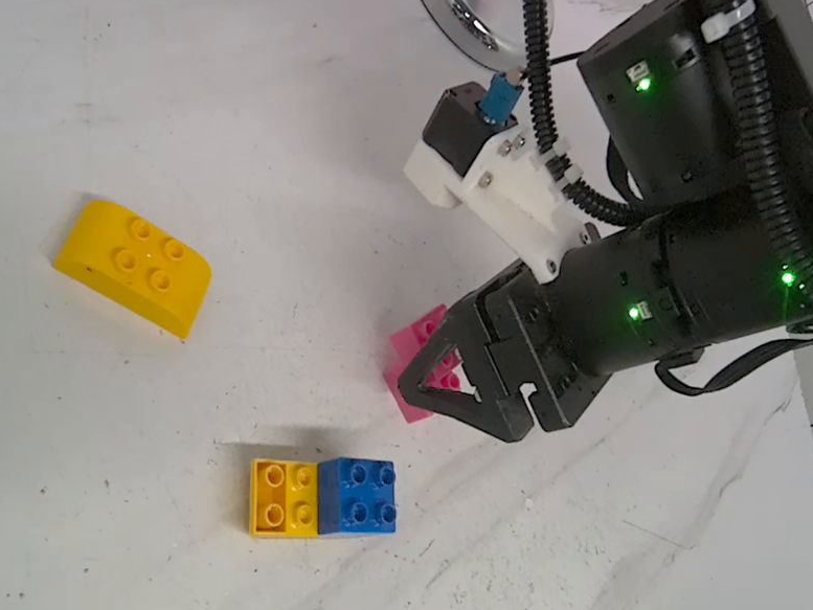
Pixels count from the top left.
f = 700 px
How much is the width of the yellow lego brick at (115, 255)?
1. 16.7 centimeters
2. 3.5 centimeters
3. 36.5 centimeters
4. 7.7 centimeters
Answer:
2
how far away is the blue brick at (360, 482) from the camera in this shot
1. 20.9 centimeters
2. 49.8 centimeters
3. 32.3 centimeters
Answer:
3
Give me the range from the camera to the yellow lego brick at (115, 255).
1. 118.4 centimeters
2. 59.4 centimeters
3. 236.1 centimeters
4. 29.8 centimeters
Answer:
4
